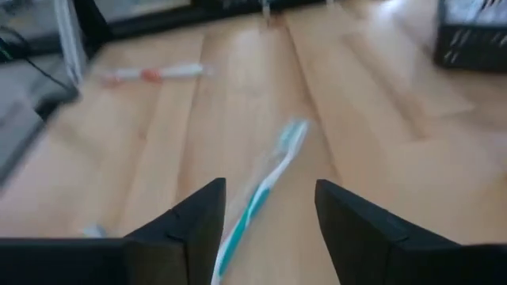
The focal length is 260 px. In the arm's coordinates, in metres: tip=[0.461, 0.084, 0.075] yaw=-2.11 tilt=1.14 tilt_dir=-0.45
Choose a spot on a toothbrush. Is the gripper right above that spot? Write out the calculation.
Toothbrush: pixel (291, 139)
Going straight down, the gripper lands at: (291, 260)
Offset right in the picture ≈ 0.010 m
Offset up in the picture ≈ 0.098 m
Picture right, in the arm's axes = (cos(yaw), sin(yaw)) = (cos(-2.11), sin(-2.11)) = (-0.513, -0.858)
Picture up, in the arm's axes = (-sin(yaw), cos(yaw)) = (0.858, -0.513)
Move = offset right × picture right + offset up × picture up = 0.010 × (-0.513, -0.858) + 0.098 × (0.858, -0.513) = (0.079, -0.059) m
Target = tip + move = (0.461, 0.084) + (0.079, -0.059) = (0.540, 0.025) m
Distance to move = √(0.079² + (-0.059)²) = 0.099 m
Lined up (within 0.02 m)? 0.099 ≥ 0.02, so no
